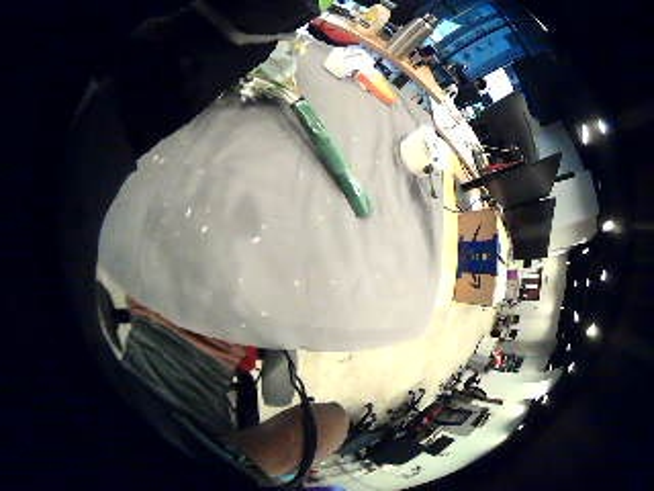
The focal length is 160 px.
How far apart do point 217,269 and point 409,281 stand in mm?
337

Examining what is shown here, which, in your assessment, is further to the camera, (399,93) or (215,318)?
(399,93)

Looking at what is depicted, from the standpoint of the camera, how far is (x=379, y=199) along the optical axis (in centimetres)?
28.4

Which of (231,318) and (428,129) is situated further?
(428,129)

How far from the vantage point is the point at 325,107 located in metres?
0.256

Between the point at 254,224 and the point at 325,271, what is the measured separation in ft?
0.375

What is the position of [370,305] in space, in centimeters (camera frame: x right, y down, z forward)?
(6.9, 14.0, 24.5)

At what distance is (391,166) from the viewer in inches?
12.46

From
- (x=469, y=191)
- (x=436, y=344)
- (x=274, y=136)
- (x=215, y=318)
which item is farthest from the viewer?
(x=469, y=191)

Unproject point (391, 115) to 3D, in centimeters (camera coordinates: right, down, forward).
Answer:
(16.5, -29.3, 35.7)

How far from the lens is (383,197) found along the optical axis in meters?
0.289

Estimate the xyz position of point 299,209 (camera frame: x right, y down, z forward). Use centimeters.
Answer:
(-4.1, -1.9, 20.9)

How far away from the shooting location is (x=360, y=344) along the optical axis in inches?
8.93

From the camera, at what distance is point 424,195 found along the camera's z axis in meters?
0.367

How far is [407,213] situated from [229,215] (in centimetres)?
32.5

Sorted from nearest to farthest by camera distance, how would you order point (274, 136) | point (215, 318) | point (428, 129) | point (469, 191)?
point (215, 318)
point (274, 136)
point (428, 129)
point (469, 191)

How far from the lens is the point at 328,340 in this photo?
202 millimetres

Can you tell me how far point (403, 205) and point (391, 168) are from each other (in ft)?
0.273

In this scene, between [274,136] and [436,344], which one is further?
[436,344]

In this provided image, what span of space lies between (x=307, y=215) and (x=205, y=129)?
19.1cm

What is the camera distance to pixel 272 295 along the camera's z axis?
0.585 ft

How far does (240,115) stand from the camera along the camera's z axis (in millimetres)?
182

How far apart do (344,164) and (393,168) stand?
0.148 metres
